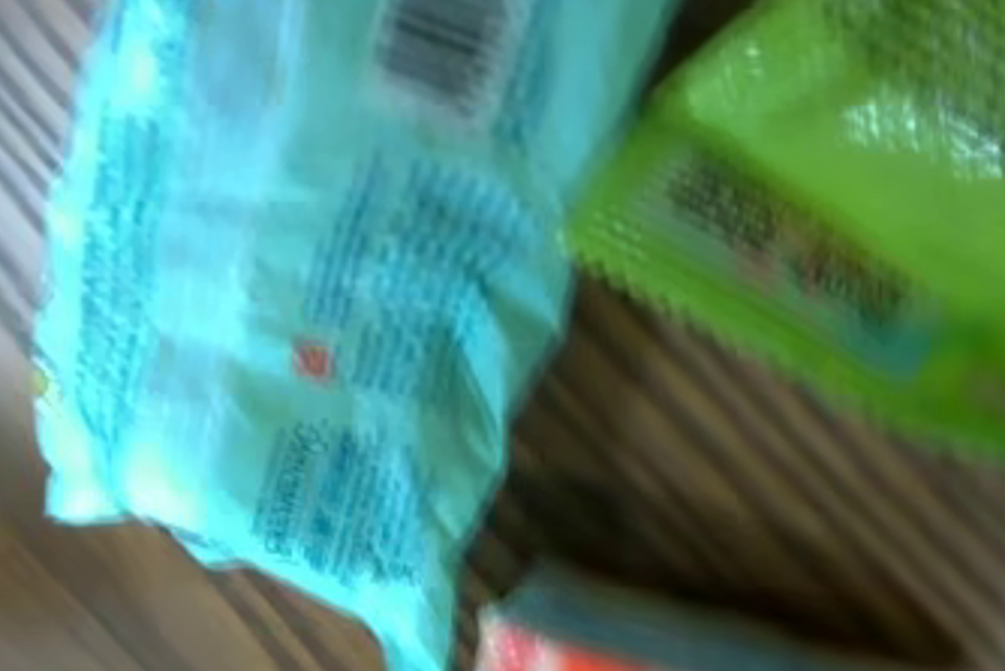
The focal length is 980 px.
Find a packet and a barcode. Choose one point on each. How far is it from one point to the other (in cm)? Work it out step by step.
Packet: at (359, 73), depth ≈ 12.1 cm
Barcode: at (461, 49), depth ≈ 11.9 cm
Difference across the image ≈ 1.3 cm
Depth difference = 12.1 - 11.9 = 0.2 cm
Distance = sqrt(difference across the image^2 + depth difference^2) = sqrt(1.3^2 + 0.2^2) = 1.3 cm
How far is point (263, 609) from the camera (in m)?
0.195
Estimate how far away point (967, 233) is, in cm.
11.7
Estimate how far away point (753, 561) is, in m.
0.159
